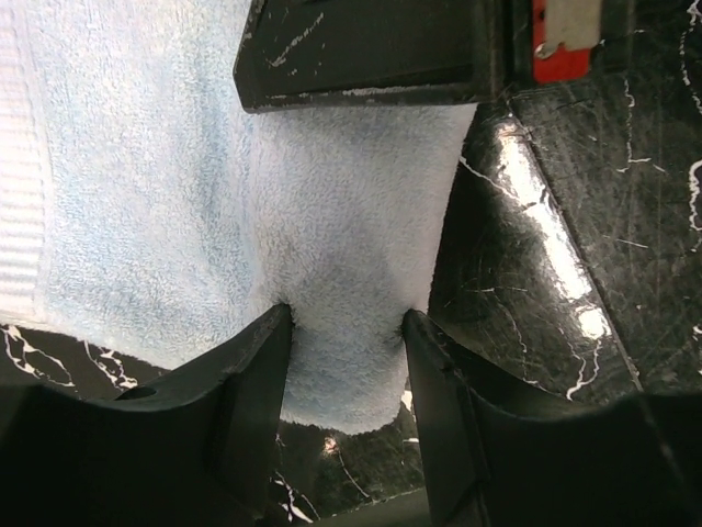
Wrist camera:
- the blue towel @ 143,198 camera range: 16.3 centimeters
- distance point 222,459 to the blue towel @ 143,198: 12.4 centimeters
- distance camera to point 222,459: 7.1 centimeters
- farther target (point 524,49, point 301,331): point 301,331
